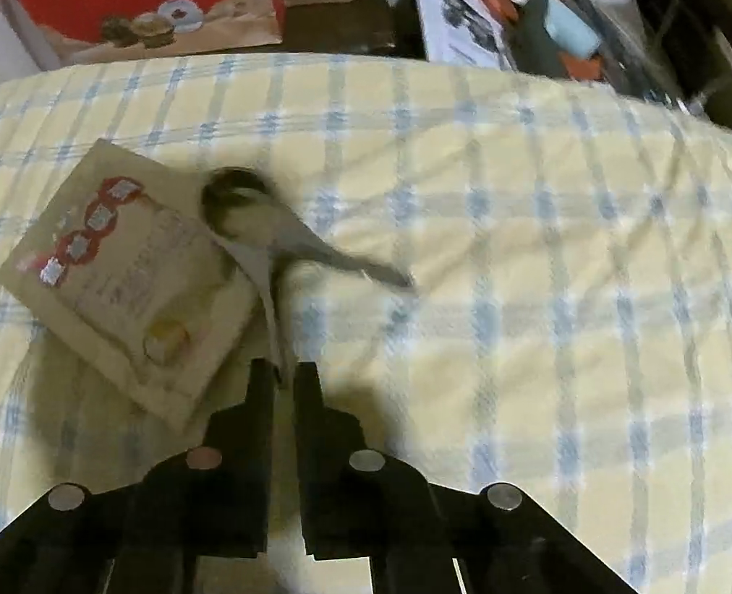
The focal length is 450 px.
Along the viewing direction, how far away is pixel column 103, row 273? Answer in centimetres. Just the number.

15.4

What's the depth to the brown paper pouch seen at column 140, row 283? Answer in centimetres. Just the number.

15.2

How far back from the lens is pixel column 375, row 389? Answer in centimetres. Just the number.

14.0

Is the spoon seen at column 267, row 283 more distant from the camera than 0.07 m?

Yes.

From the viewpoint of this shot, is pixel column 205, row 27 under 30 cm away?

No.

